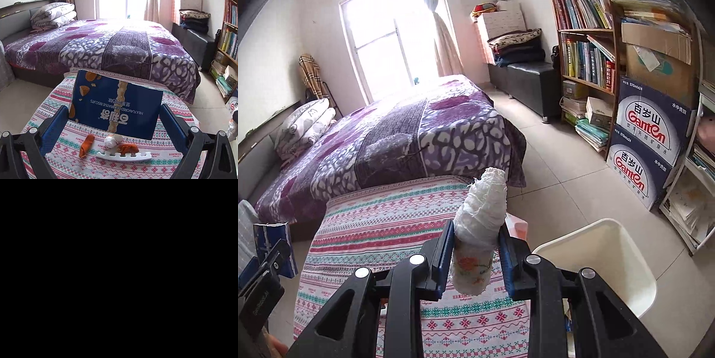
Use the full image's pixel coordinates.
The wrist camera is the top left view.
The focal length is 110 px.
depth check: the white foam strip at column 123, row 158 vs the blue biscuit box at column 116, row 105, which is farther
The white foam strip.
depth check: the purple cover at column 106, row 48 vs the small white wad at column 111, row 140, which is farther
The purple cover.
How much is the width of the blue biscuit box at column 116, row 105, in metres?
0.052 metres.
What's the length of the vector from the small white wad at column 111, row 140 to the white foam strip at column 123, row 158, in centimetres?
6.1 centimetres.
